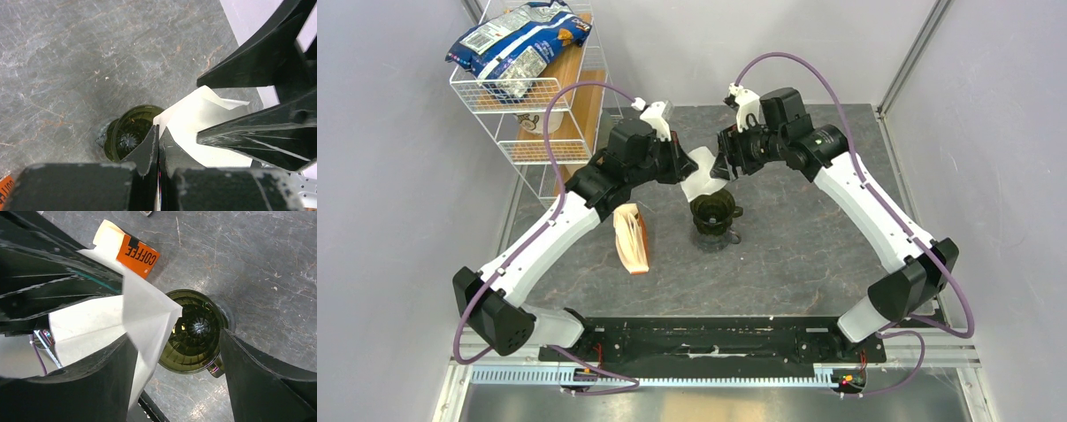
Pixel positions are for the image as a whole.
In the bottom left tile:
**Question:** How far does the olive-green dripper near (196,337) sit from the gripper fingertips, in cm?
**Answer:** Something like 17.9 cm.

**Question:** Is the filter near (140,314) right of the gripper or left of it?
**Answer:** I'm going with left.

